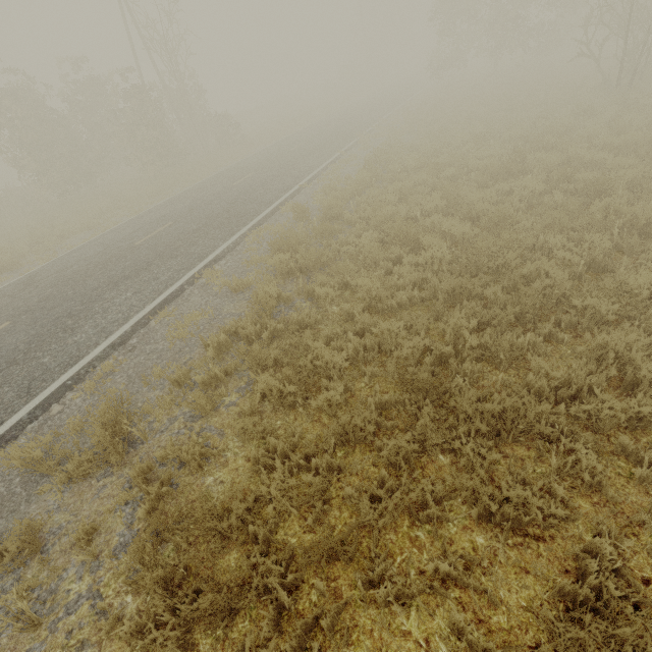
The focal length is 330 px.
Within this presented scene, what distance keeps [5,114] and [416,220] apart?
2443cm

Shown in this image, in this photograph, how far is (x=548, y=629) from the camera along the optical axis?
97.7 inches

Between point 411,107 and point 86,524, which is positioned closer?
point 86,524

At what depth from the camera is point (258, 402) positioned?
4.91 meters

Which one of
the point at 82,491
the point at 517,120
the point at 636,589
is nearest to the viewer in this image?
the point at 636,589

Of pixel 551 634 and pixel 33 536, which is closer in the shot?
pixel 551 634

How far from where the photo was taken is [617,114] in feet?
38.9

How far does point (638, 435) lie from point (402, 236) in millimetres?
5294

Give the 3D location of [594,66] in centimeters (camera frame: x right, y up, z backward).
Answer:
(1706, 1648, -2072)

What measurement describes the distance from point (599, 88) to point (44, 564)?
24.0m

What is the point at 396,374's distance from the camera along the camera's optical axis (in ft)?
15.5

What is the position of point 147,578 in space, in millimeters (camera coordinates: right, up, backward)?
(-1563, -2204, -2850)

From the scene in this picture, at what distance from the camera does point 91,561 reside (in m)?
3.49

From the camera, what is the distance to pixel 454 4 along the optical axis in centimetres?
2425

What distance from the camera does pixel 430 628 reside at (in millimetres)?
2717

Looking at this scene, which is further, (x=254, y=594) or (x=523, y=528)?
(x=523, y=528)

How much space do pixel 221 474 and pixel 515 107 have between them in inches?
773

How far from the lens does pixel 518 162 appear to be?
10.1m

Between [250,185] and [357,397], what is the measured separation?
485 inches

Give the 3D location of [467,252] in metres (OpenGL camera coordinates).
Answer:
(2.71, 1.42, -6.26)

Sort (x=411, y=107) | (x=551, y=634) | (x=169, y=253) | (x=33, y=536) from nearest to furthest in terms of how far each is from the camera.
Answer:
(x=551, y=634), (x=33, y=536), (x=169, y=253), (x=411, y=107)

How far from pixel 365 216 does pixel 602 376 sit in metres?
6.55
